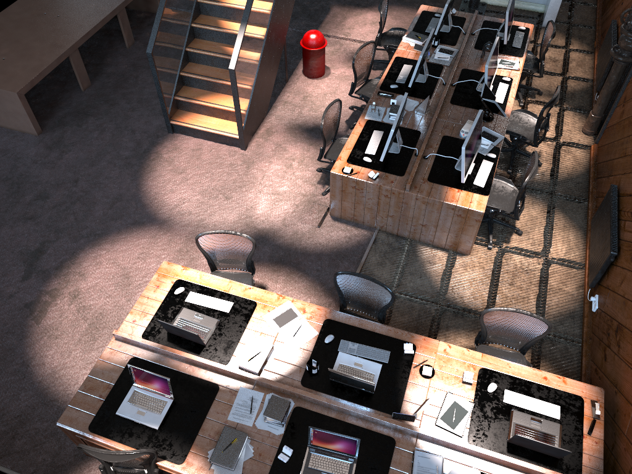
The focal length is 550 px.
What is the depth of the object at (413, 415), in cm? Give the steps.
Edge pixels: (391, 414), (428, 399)
True span ≈ 31.6 cm
Span in the image = √((428 − 391)² + (414 − 399)²) = 40 px
Depth = focal length × true span / span in the image = 550 × 31.6 / 40 = 434.5 cm
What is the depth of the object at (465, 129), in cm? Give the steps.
Edge pixels: (470, 120), (461, 138)
True span ≈ 24.4 cm
Span in the image = √((470 − 461)² + (138 − 120)²) = 20 px
Depth = focal length × true span / span in the image = 550 × 24.4 / 20 = 671.0 cm
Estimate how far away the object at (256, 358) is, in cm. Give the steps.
Edge pixels: (265, 337), (246, 371)
True span ≈ 34.2 cm
Span in the image = √((265 − 246)² + (371 − 337)²) = 39 px
Depth = focal length × true span / span in the image = 550 × 34.2 / 39 = 482.3 cm
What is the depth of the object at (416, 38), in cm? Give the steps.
Edge pixels: (404, 36), (424, 42)
True span ≈ 31.6 cm
Span in the image = √((424 − 404)² + (42 − 36)²) = 21 px
Depth = focal length × true span / span in the image = 550 × 31.6 / 21 = 827.6 cm
